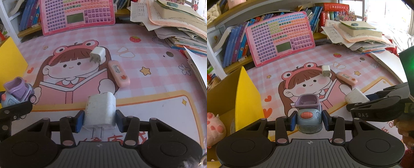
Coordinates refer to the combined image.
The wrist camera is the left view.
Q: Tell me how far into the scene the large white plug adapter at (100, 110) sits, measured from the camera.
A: 13 cm
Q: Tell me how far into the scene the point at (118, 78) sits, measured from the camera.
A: 19 cm
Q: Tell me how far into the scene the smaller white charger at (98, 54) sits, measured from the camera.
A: 23 cm
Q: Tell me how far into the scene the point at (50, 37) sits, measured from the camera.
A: 37 cm
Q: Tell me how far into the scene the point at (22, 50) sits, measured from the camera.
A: 36 cm
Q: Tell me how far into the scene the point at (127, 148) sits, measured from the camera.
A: 5 cm
